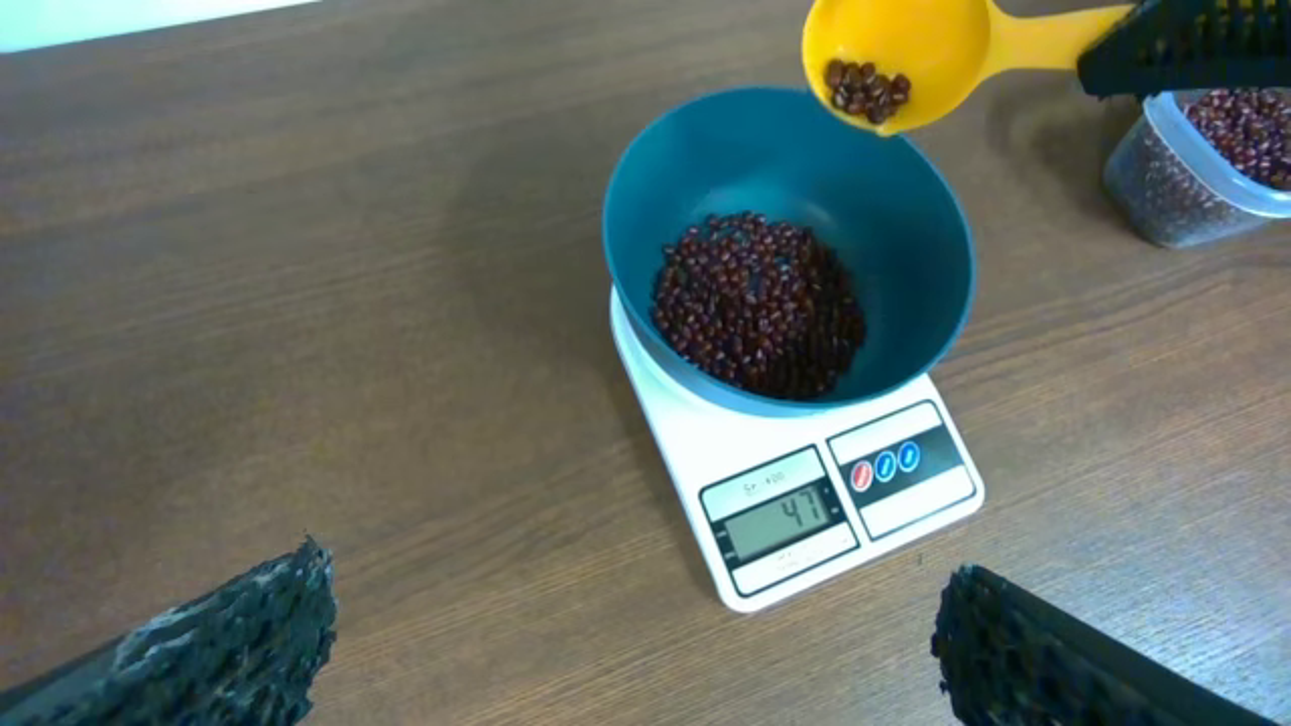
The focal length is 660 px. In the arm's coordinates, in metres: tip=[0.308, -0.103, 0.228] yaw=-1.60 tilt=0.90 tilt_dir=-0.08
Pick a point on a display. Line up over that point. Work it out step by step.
Display: at (779, 513)
Spot straight below the gripper: (609, 650)
Gap right in the picture ≈ 0.081 m
Gap up in the picture ≈ 0.063 m
Picture right, in the arm's axes = (cos(yaw), sin(yaw)) = (cos(-1.60), sin(-1.60)) = (-0.029, -1.000)
Picture up, in the arm's axes = (-sin(yaw), cos(yaw)) = (1.000, -0.029)
Move = gap right × picture right + gap up × picture up = 0.081 × (-0.029, -1.000) + 0.063 × (1.000, -0.029) = (0.061, -0.083) m
Goal = tip + move = (0.308, -0.103) + (0.061, -0.083) = (0.369, -0.186) m
Length of the move = √(0.061² + (-0.083)²) = 0.103 m
Already lined up (within 0.02 m)? 0.103 ≥ 0.02, so no
